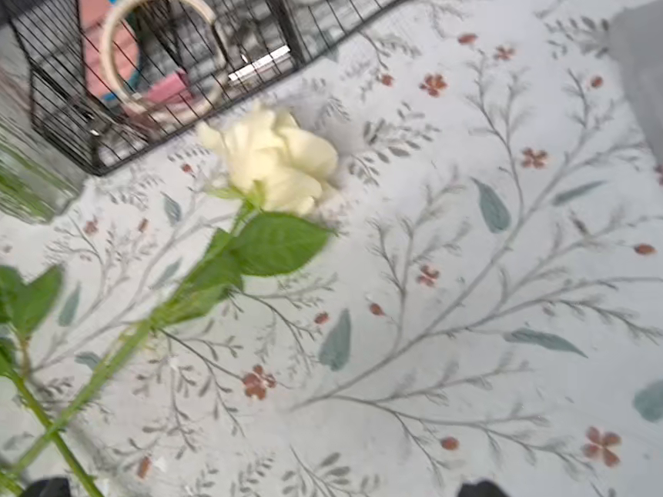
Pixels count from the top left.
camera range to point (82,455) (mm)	306
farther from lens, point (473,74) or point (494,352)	point (473,74)
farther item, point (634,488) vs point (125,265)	point (125,265)
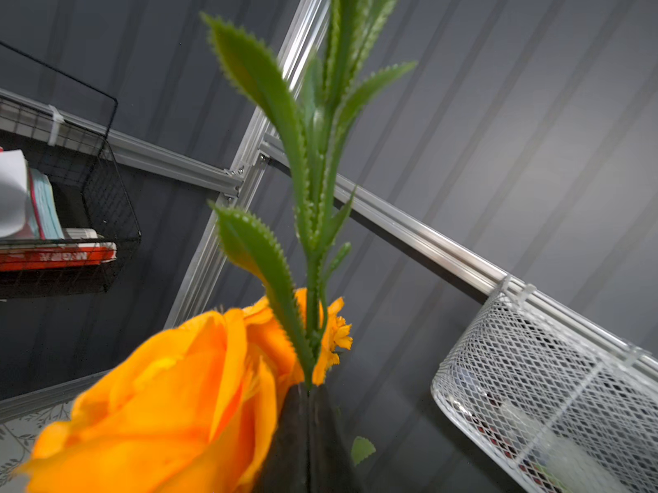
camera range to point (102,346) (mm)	475
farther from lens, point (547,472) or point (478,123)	point (478,123)
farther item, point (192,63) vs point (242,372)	point (192,63)
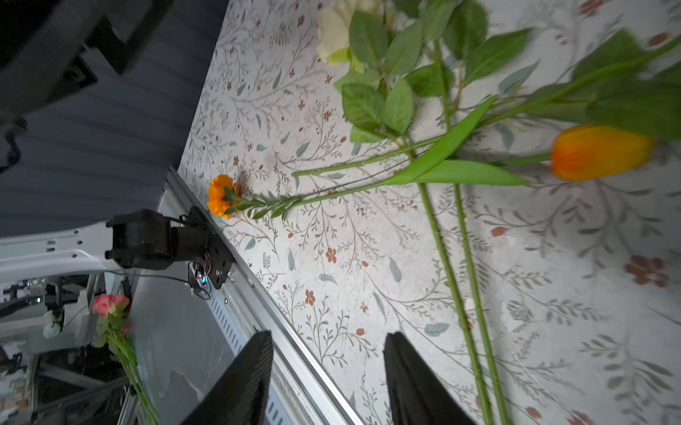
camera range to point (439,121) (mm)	238
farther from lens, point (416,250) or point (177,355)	point (177,355)
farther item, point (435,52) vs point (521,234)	point (435,52)
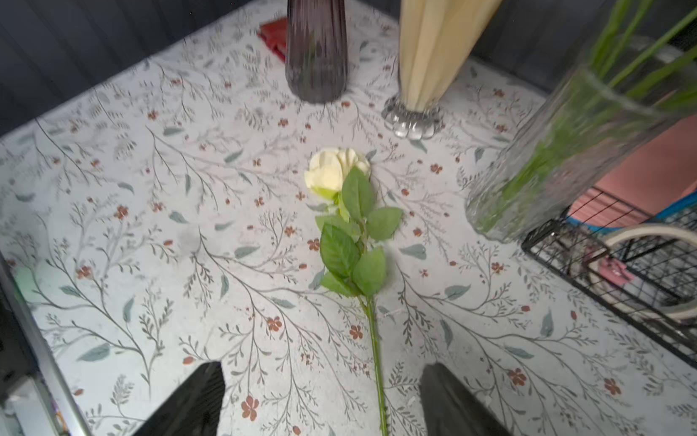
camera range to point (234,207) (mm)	361
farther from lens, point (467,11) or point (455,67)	point (455,67)
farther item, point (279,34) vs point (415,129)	point (279,34)
